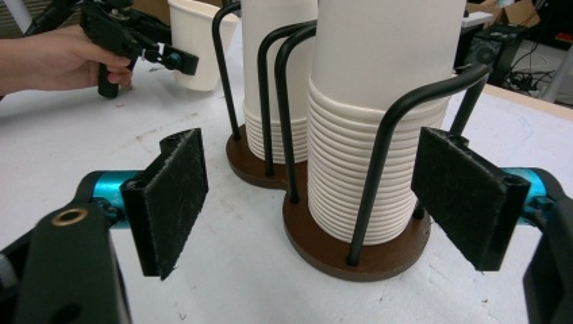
<question>From the viewpoint of this shot, is the point at column 211, row 58 under 200 mm away? Format: JSON</question>
<answer>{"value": false}</answer>
<question>Which object lies further away from the lens, the point at column 468, row 85 or the point at column 435, row 145? Format: JSON</question>
<answer>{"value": "point at column 468, row 85"}</answer>
<question>Please report how much more distance separates the camera from the point at column 538, row 61 than from the point at column 411, row 273. Answer in mm. Format: JSON</question>
<answer>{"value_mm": 1756}</answer>
<question>How far into the scene is the point at column 389, row 89, counting from the camera? Answer in mm. Format: JSON</question>
<answer>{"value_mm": 127}</answer>
<question>Now find how far the point at column 211, row 58 is from the point at column 389, row 89. Answer in mm. Format: JSON</question>
<answer>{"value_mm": 279}</answer>
<question>Give me the range from the camera to the point at column 523, row 72. Answer in mm. Format: JSON</question>
<answer>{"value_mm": 1685}</answer>
